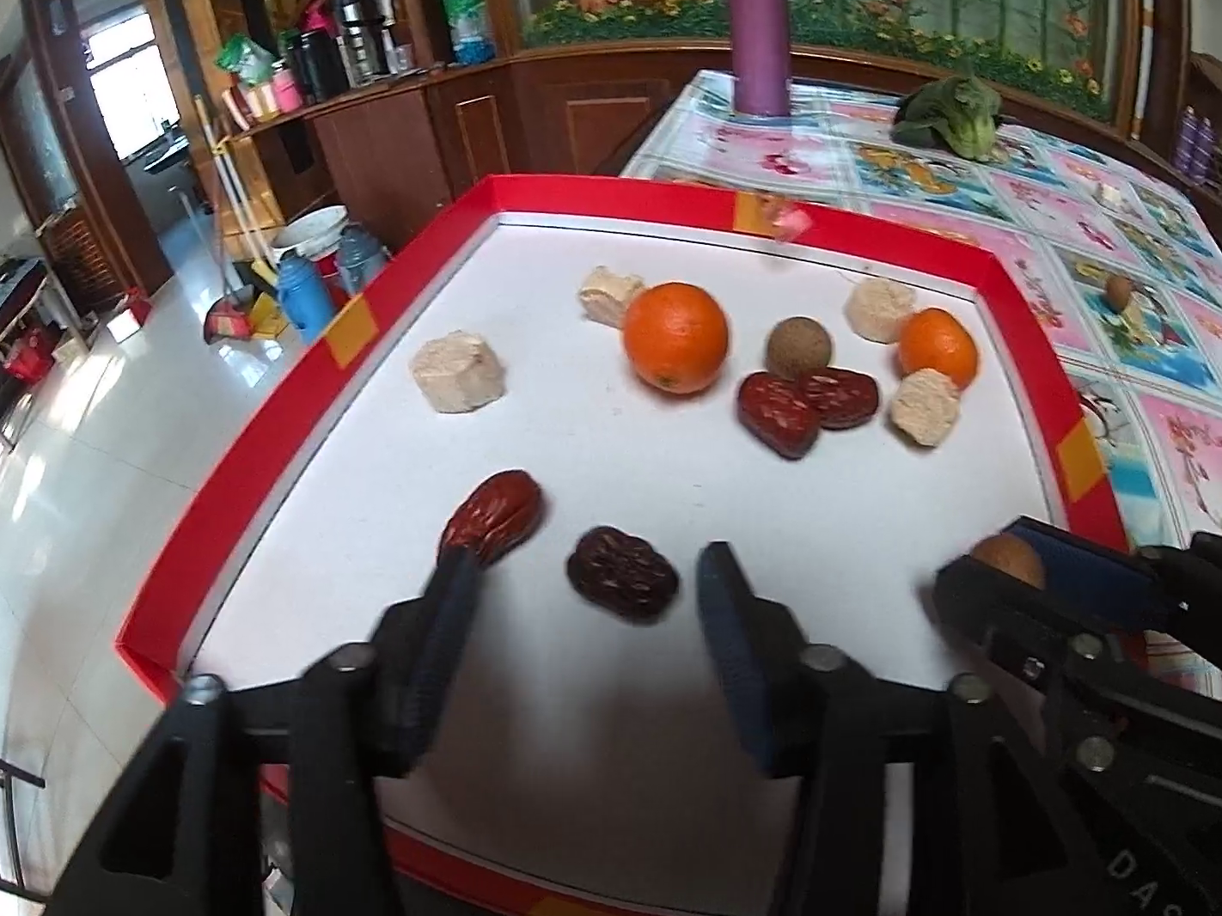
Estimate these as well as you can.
I'm trying to figure out the layout here. Is the smaller orange at 938,346 on the left or the right of the dark date at 622,574 in the photo?
a) left b) right
Answer:
b) right
The large orange at 676,336 stays put; if you carried the smaller orange at 938,346 there, would you move it right or left across the image?
a) right b) left
Answer:
b) left
For the redder date at 496,516 to end up at the smaller orange at 938,346, does it shift right or left?
a) right b) left
Answer:
a) right
Vertical direction only, in the image: which way is the smaller orange at 938,346 from the redder date at 496,516, up or down?
a) up b) down
Answer:
a) up
Which way does the large orange at 676,336 have to go in the picture to reach the redder date at 496,516? Up or down?
a) down b) up
Answer:
a) down
Based on the photo, is the large orange at 676,336 narrow enough to grip with fingers that open to 1 centimeter?
a) Yes b) No
Answer:
b) No
